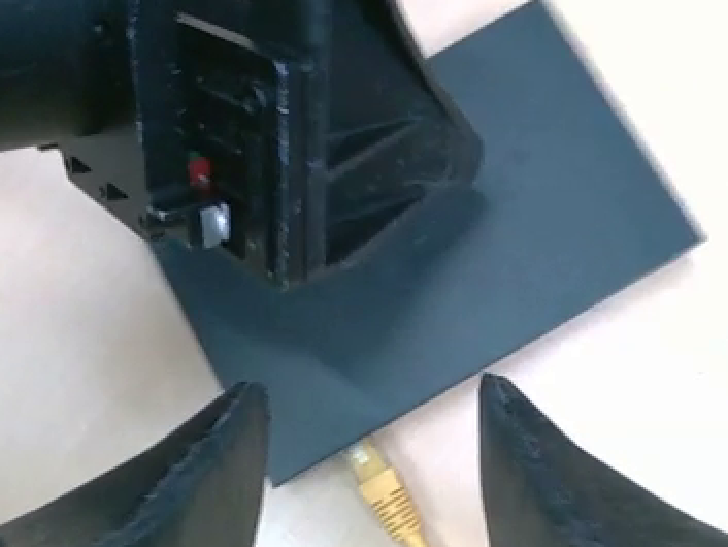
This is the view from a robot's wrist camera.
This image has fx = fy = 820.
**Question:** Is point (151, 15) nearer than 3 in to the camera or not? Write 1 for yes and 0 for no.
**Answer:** 0

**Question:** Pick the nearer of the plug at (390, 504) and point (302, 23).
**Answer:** Point (302, 23)

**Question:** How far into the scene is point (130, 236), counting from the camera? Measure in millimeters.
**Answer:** 301 mm

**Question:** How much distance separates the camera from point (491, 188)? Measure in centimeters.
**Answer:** 26.5 cm

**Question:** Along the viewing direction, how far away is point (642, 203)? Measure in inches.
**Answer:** 10.2 in

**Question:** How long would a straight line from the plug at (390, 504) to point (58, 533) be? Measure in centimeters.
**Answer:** 18.8 cm

